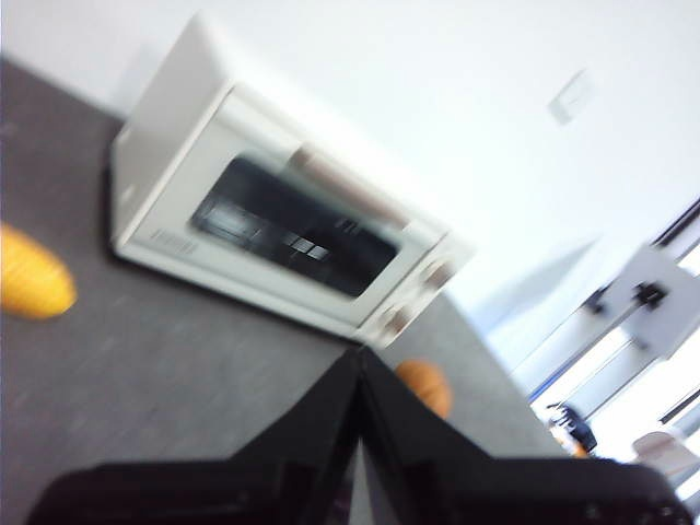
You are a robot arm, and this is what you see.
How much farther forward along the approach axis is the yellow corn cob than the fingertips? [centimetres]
The yellow corn cob: 20.5cm.
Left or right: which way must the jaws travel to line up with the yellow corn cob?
Confirmed: left.
